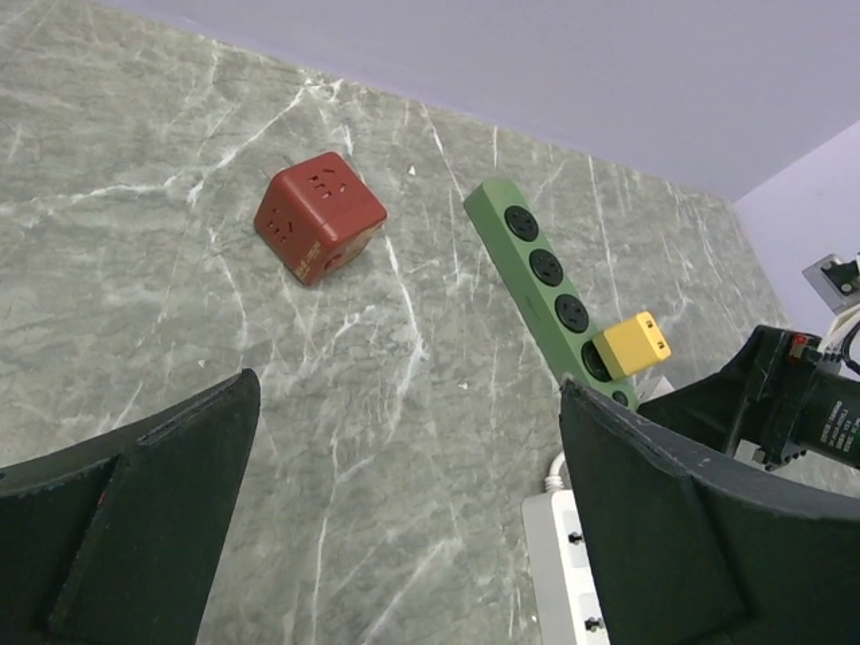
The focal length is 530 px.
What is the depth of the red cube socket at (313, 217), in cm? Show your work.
Physical size ≈ 7.2 cm
Opposite edges: (274, 251), (359, 178)
Size in pixels = √((359 - 274)² + (251 - 178)²) = 112 px
Depth = focal length × physical size / size in pixels = 530 × 7.2 / 112 = 34.1 cm
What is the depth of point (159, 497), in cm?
9.5
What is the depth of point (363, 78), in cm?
47.5
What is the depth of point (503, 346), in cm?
42.4
